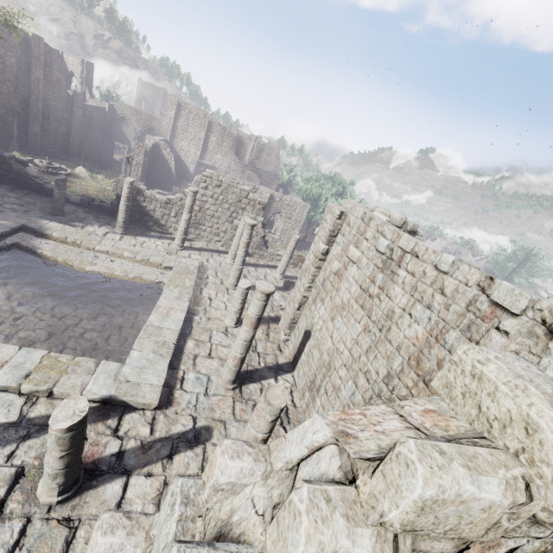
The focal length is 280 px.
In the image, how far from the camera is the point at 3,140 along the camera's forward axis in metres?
31.7

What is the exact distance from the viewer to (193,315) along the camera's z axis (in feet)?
40.0

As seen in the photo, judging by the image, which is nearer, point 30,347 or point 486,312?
point 486,312

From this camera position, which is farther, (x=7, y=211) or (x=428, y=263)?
(x=7, y=211)

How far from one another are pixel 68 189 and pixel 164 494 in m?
28.3

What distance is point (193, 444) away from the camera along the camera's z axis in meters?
7.30

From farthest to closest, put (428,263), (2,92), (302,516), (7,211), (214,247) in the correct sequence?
(2,92) → (214,247) → (7,211) → (428,263) → (302,516)

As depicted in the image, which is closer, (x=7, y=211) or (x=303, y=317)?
(x=303, y=317)

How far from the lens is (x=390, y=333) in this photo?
22.6ft

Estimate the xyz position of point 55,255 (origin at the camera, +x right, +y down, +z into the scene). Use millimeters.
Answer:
(-10386, -996, 13008)

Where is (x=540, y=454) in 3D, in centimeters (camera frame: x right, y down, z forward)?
(113, 76, 118)

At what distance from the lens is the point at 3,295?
962 cm

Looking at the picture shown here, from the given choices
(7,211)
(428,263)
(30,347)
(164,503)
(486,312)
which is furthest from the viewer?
(7,211)

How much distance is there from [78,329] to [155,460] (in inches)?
219

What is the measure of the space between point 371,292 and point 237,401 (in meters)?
5.55

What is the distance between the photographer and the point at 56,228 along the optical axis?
1389 cm

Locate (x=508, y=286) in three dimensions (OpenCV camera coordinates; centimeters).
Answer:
(382, 16, 455)

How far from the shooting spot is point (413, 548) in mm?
1223

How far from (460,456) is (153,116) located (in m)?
52.6

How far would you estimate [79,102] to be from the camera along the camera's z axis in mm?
36625

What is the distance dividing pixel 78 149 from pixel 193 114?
1740 cm

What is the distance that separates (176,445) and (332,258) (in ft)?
25.7

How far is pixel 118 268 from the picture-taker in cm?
1401
